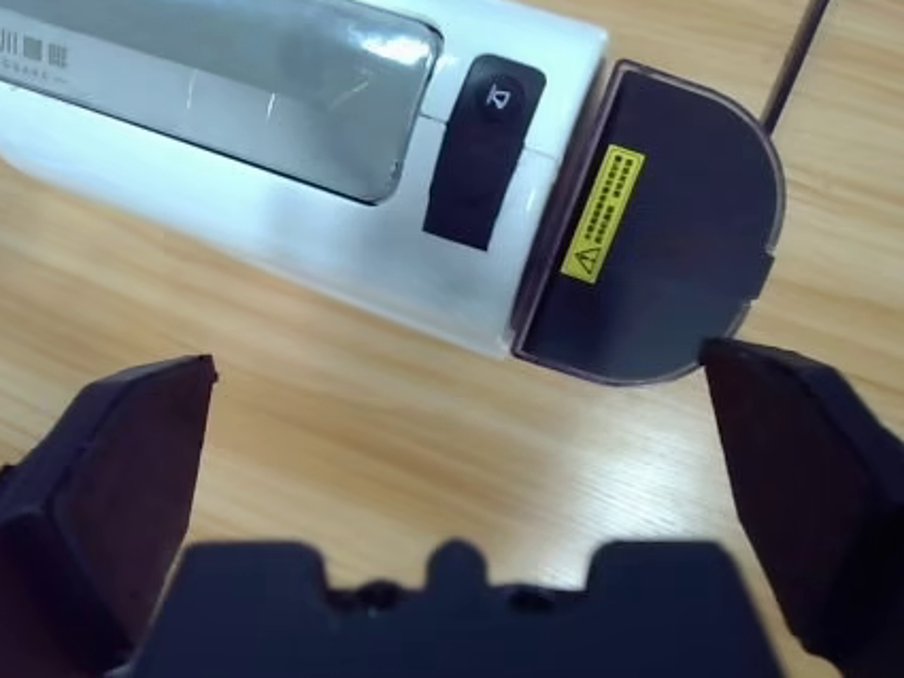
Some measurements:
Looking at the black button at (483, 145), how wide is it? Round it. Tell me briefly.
Around 2 centimeters, I'd say.
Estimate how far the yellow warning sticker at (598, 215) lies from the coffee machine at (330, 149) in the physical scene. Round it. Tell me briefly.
The distance is about 9 centimeters.
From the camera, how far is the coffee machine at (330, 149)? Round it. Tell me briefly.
Somewhere near 17 centimeters.
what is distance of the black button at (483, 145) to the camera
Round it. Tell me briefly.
Roughly 16 centimeters from the viewpoint.
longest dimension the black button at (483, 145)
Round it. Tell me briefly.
5 centimeters end to end.
